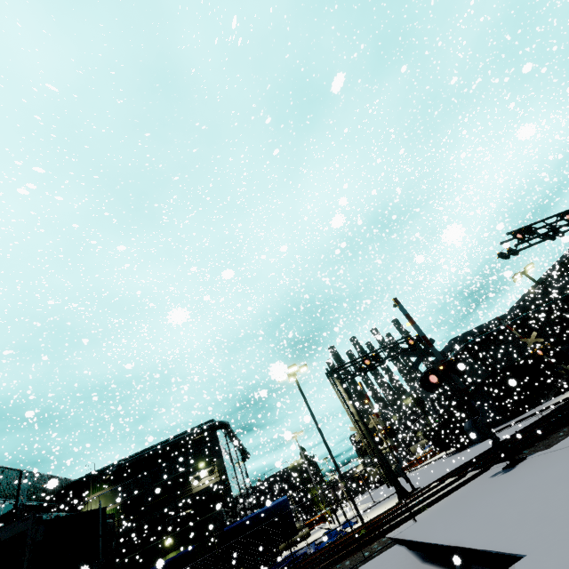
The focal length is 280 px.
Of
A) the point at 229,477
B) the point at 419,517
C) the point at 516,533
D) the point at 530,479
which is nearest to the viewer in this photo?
the point at 516,533

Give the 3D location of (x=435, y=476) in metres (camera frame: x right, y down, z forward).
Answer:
(12.41, 15.86, 23.44)

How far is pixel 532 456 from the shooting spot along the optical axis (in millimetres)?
9281

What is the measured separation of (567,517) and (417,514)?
8090 millimetres

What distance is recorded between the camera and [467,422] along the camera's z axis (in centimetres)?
1059

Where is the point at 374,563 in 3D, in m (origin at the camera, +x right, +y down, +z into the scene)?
(2.66, 8.22, 8.39)

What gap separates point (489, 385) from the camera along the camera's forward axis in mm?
36344

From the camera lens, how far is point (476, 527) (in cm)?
589

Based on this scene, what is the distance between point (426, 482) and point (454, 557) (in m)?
25.5

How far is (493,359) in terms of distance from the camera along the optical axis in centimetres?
3725

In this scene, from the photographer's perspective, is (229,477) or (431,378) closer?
(431,378)

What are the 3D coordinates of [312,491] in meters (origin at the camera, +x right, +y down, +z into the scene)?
(6.52, 48.13, 66.25)

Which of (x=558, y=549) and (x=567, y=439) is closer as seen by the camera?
(x=558, y=549)

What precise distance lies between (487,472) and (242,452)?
43185 mm

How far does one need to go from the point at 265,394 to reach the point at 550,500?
6.18m

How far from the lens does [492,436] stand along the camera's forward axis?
9.94m

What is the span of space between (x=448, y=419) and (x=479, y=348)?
35.3ft

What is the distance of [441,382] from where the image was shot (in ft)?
37.2

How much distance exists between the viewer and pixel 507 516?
5.57 meters

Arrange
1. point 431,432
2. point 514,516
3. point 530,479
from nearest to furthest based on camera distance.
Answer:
point 514,516, point 530,479, point 431,432

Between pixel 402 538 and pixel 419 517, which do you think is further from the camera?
pixel 419 517

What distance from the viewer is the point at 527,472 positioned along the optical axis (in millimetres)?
7836

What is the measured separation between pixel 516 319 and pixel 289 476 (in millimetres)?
58164
